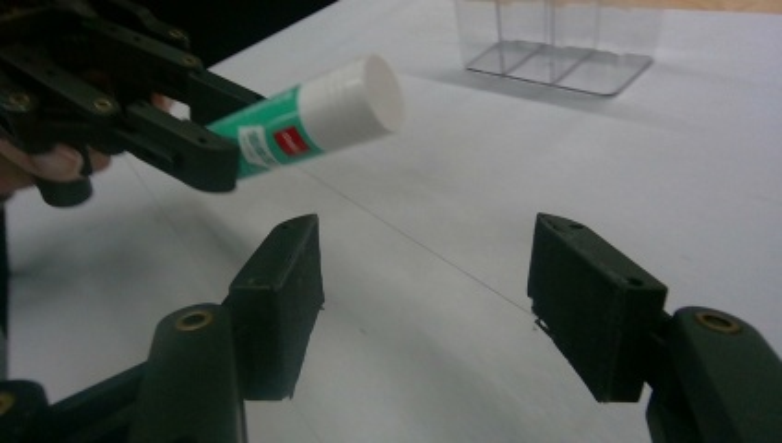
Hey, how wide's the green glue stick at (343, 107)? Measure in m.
The width across the green glue stick at (343, 107) works out to 0.023 meters.
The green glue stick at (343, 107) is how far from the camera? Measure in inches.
The distance between the lens and the green glue stick at (343, 107) is 5.1 inches.
